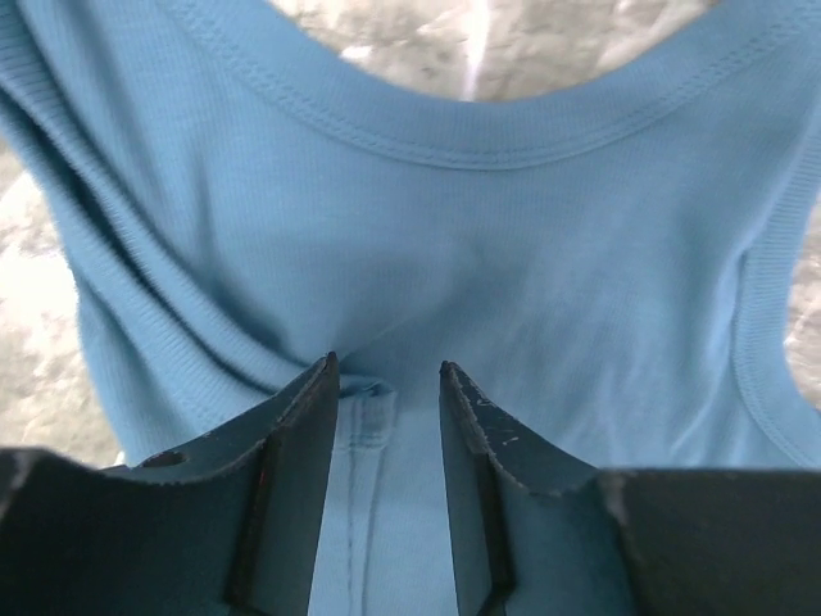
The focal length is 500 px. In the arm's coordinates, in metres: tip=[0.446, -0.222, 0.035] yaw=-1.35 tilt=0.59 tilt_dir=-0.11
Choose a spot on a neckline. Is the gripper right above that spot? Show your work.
Neckline: pixel (462, 141)
Where the gripper would land: (379, 346)
Error right in the image ≈ 0.026 m
Error up in the image ≈ 0.065 m
Image right, in the arm's axes = (cos(yaw), sin(yaw)) = (cos(-1.35), sin(-1.35)) = (0.219, -0.976)
Image up, in the arm's axes = (-sin(yaw), cos(yaw)) = (0.976, 0.219)
Move = error right · image right + error up · image up = 0.026 · (0.219, -0.976) + 0.065 · (0.976, 0.219) = (0.069, -0.011) m
New position = tip + move = (0.446, -0.222) + (0.069, -0.011) = (0.515, -0.233) m
Distance to move = √(0.069² + (-0.011)²) = 0.070 m
Lined up (within 0.02 m)? 0.070 ≥ 0.02, so no
